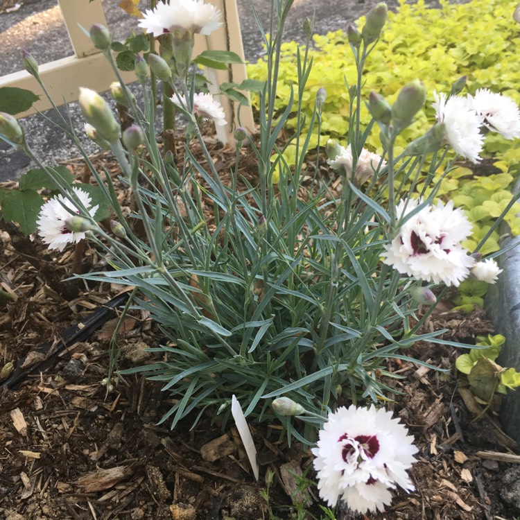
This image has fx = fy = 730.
depth to the black irrigation tubing: 473 mm.
the white flower with red center at (x=362, y=457) camera distance: 296 mm.
camera range to the wood chip at (x=103, y=478): 409 mm.
the spot at pixel (x=91, y=309) vs the green flower bud at (x=99, y=114) depth delta: 225 mm.
